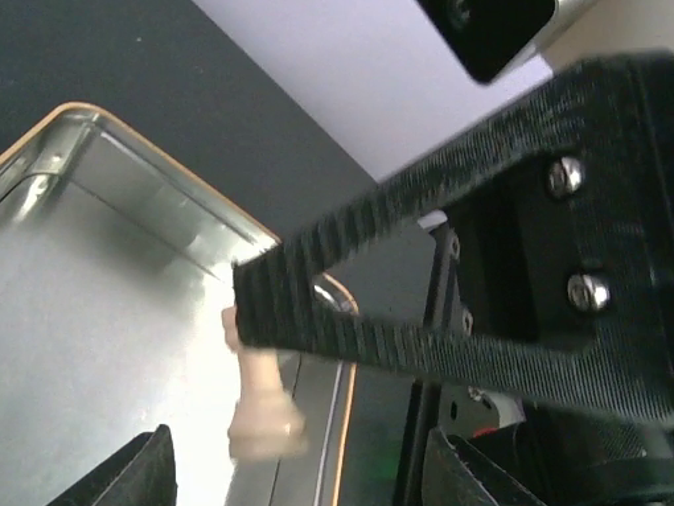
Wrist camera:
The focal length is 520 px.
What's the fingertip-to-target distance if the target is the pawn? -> ~0.9 centimetres
